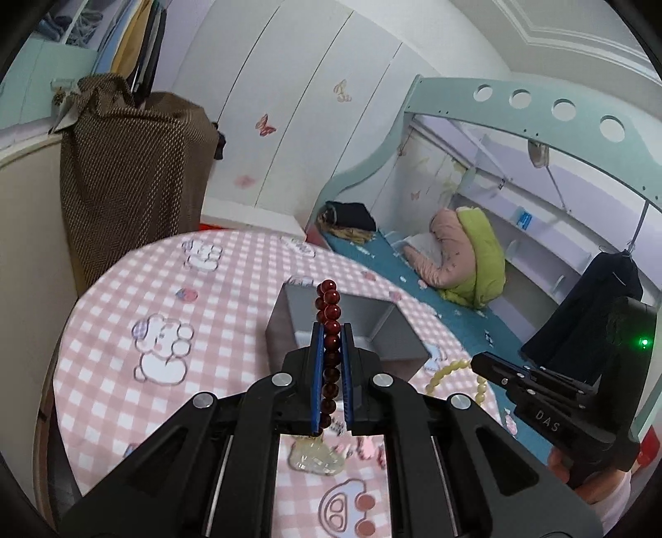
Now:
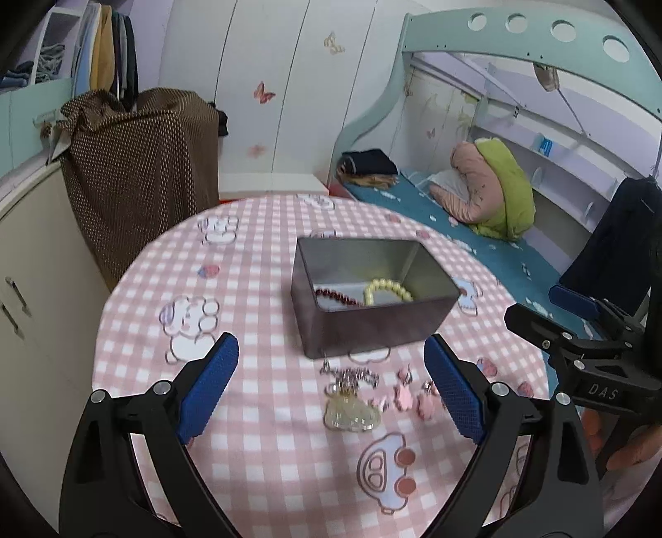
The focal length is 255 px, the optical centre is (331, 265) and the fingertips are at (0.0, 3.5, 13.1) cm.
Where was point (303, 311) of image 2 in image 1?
[276, 354]
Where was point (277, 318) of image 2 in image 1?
[249, 356]
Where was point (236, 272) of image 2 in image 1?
[214, 302]
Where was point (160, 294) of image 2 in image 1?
[136, 306]
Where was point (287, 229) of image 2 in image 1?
[268, 270]
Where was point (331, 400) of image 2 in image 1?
[297, 442]
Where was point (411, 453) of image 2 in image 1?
[371, 498]
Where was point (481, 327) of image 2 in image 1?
[443, 389]
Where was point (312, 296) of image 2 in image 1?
[292, 342]
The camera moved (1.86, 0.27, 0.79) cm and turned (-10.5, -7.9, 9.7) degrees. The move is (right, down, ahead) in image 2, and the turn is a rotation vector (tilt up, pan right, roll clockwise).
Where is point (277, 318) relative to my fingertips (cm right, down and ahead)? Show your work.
In image 1: (249, 356)
Lens distortion: too large to triangulate
Depth ≈ 24.2 cm
Right of the camera ≈ -5.3 cm
Down from the camera ≈ 5.2 cm
Offset = (right, down, depth) - fingertips = (-5.3, 5.2, 24.2) - (0.0, 3.5, 13.1) = (-5.3, 1.7, 11.1) cm
Is that point where the fingertips would close? no
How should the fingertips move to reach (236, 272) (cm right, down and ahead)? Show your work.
In image 1: (214, 302)
Lens distortion: too large to triangulate
Depth ≈ 28.1 cm
Right of the camera ≈ -11.0 cm
Down from the camera ≈ 0.8 cm
Offset = (right, down, depth) - fingertips = (-11.0, 0.8, 28.1) - (0.0, 3.5, 13.1) = (-11.0, -2.7, 15.0) cm
Is that point where the fingertips would close? no
